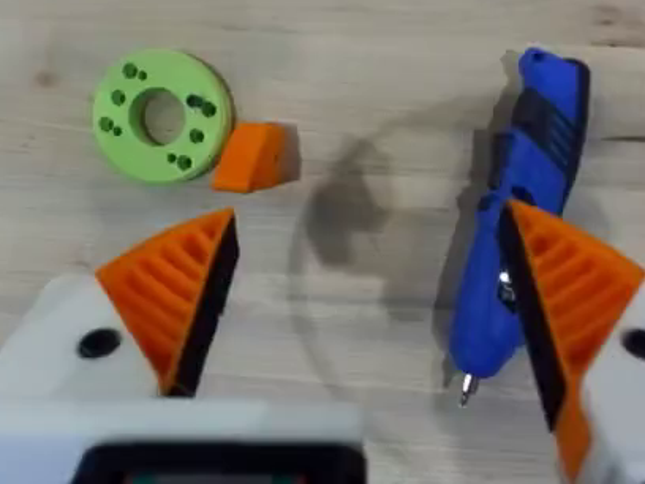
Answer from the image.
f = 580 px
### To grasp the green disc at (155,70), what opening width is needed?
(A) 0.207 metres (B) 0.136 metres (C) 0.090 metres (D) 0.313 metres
C

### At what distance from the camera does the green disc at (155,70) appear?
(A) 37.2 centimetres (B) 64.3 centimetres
A

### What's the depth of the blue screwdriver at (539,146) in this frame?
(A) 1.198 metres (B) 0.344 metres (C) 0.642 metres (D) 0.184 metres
B

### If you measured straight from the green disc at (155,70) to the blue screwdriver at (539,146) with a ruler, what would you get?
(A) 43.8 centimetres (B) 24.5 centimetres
B

